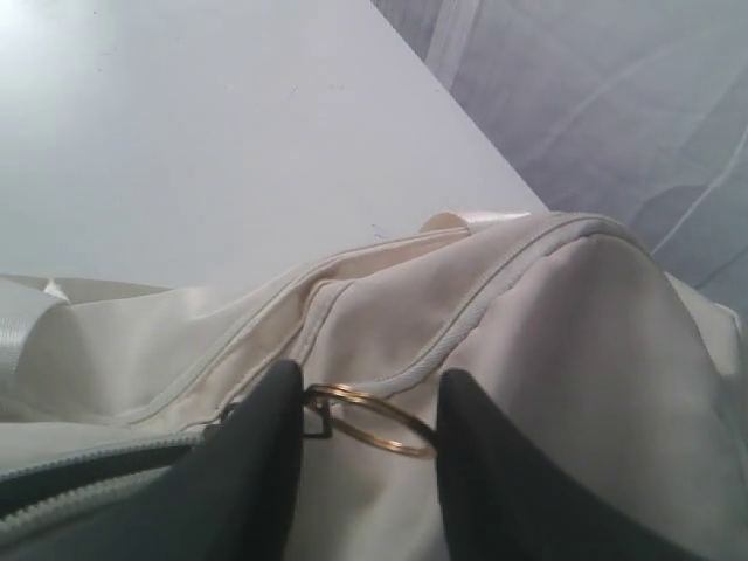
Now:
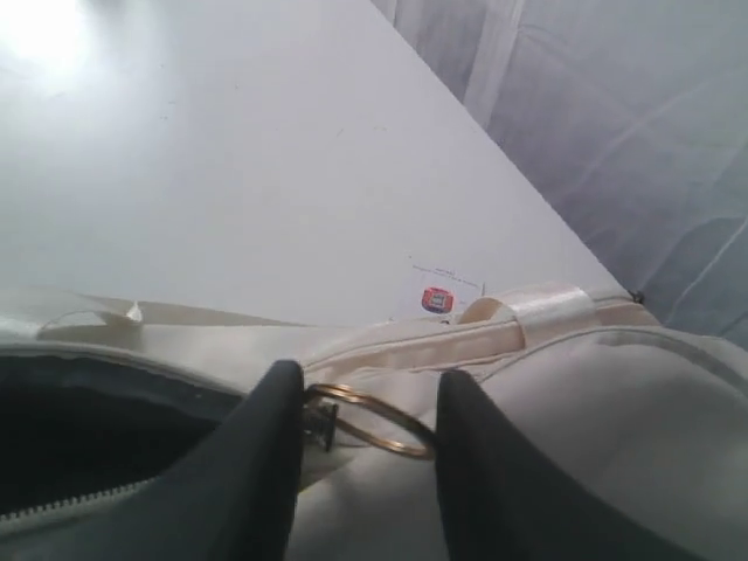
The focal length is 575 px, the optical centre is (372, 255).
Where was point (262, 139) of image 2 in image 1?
[211, 95]
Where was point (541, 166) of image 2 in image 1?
[505, 130]
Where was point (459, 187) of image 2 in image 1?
[423, 150]
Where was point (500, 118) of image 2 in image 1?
[464, 79]
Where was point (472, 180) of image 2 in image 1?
[436, 143]
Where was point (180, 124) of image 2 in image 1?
[120, 77]
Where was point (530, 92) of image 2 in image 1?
[494, 52]
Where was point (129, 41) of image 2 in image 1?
out of view
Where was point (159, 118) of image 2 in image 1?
[96, 70]
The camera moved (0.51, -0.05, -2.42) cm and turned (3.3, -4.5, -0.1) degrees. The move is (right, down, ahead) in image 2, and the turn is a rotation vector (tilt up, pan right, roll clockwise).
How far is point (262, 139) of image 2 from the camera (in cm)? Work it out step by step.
In image 1: (211, 95)
Lens distortion: small
With the camera's turn undone = (211, 95) rotated by (-3.3, 4.5, 0.1) degrees = (261, 133)
Parallax in y = 133 - 139 = -6 px, too small to triangulate
Estimated depth ~ 57.9 cm
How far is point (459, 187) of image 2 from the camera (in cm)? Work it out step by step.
In image 1: (423, 150)
Lens distortion: small
With the camera's turn undone = (423, 150) rotated by (-3.3, 4.5, 0.1) degrees = (468, 183)
Parallax in x = 468 - 459 = 9 px, too small to triangulate
Estimated depth ~ 57.5 cm
